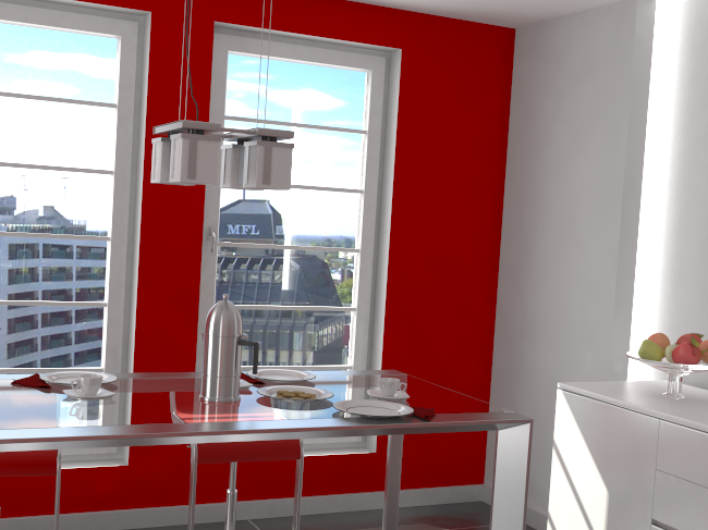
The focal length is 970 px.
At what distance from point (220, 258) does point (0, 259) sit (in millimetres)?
1027

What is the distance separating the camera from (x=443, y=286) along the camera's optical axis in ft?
17.0

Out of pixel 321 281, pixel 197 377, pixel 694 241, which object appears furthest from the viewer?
pixel 321 281

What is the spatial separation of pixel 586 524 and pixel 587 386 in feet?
1.80

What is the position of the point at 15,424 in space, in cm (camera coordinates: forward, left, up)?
(216, 76, -36)

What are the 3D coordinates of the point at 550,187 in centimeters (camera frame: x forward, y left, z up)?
(493, -100, 39)

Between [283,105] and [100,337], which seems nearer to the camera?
[100,337]

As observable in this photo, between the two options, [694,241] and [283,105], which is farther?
[283,105]

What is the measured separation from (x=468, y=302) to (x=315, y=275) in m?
0.88

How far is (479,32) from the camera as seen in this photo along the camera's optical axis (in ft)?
16.9

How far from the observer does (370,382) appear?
304cm

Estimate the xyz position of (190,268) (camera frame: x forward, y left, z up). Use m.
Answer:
(4.56, 0.78, -0.02)

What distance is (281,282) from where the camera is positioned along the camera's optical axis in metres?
4.90

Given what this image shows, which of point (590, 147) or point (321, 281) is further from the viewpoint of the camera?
point (321, 281)

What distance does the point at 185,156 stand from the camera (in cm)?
241

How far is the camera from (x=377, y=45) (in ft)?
16.1

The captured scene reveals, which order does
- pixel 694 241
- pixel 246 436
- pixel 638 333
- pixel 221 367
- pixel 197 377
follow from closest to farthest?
pixel 246 436
pixel 221 367
pixel 197 377
pixel 694 241
pixel 638 333

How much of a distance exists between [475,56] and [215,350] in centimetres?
309

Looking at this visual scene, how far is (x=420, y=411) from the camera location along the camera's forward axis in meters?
2.61

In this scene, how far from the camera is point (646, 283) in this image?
180 inches

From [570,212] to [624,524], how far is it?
65.5 inches

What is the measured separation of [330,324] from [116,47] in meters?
1.74

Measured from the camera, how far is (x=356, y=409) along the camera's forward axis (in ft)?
8.45
